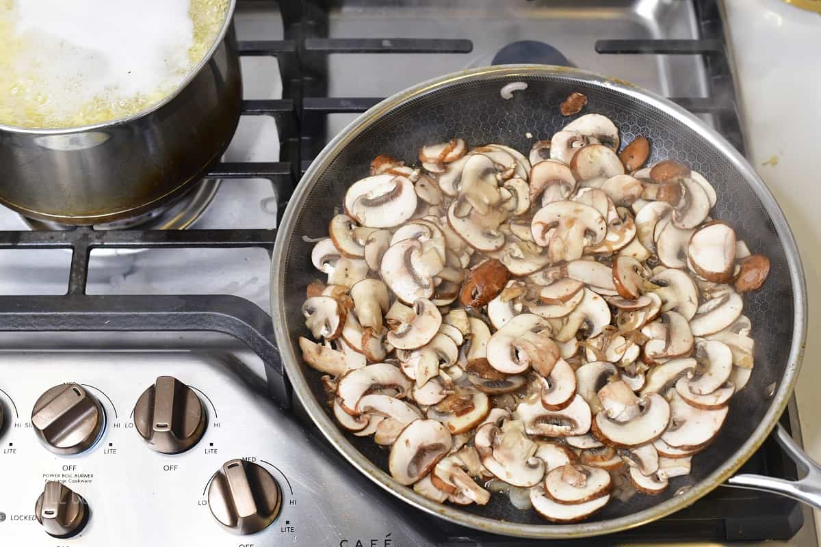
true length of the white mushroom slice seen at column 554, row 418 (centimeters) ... 4.7
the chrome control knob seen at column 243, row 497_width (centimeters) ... 4.2
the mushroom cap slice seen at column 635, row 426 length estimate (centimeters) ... 4.6
